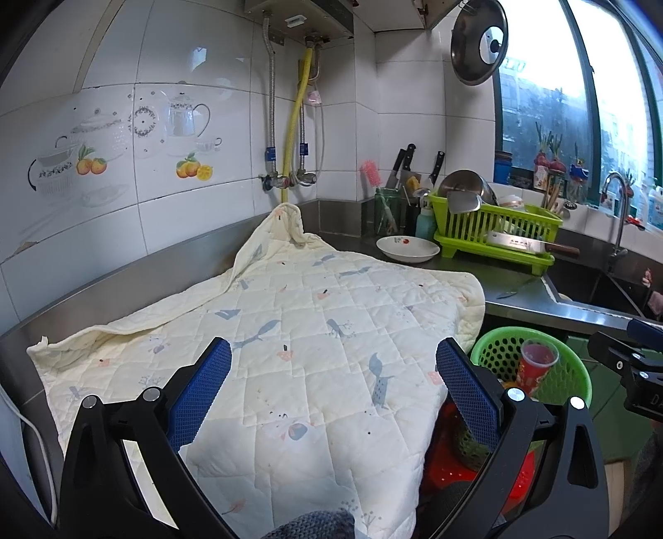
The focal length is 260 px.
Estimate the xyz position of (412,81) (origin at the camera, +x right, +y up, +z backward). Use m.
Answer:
(0.316, 0.751, -0.791)

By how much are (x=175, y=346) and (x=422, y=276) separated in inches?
20.69

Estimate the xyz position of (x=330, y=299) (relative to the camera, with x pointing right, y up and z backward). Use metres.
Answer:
(-0.005, -0.061, -0.493)

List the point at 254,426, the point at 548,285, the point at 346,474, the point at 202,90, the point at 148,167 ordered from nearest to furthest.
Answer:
the point at 346,474, the point at 254,426, the point at 148,167, the point at 202,90, the point at 548,285

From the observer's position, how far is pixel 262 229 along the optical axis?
0.651 metres

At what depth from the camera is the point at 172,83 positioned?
34.8cm

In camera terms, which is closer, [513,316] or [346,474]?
[346,474]

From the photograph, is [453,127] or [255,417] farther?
[453,127]

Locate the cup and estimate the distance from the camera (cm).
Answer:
(537,365), 33.9 cm

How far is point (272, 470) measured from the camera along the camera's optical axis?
0.187 m

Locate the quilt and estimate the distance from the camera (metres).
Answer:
[290, 352], 0.356 metres

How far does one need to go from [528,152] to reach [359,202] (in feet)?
2.502

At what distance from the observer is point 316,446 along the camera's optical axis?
21.7 cm

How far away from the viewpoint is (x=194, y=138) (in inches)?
17.76

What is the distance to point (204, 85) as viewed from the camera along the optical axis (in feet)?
1.374

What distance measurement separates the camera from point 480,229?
628mm

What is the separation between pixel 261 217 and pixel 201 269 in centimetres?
23.9

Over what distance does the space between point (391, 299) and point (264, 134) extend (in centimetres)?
55.7

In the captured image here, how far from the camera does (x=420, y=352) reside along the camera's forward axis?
0.349 metres
